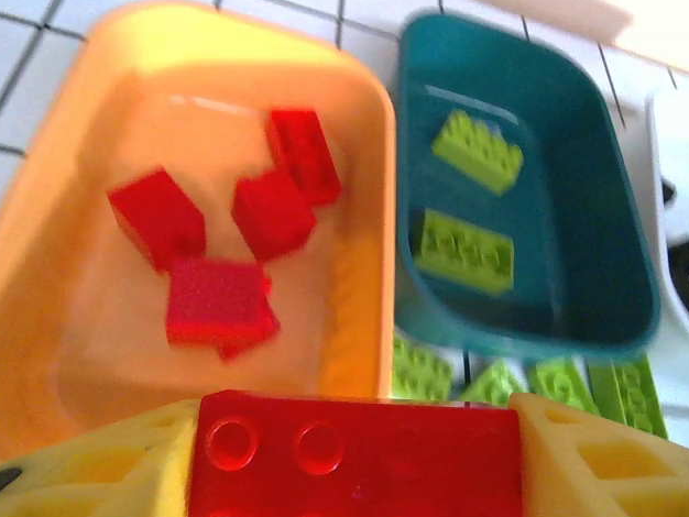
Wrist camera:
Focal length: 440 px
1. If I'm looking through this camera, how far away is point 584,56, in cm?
The depth is 47.0 cm.
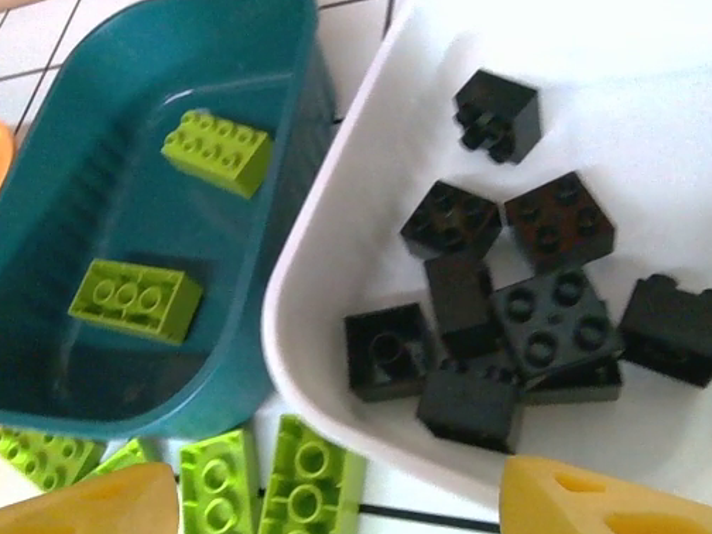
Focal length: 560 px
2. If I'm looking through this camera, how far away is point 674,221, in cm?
The depth is 23.0 cm.
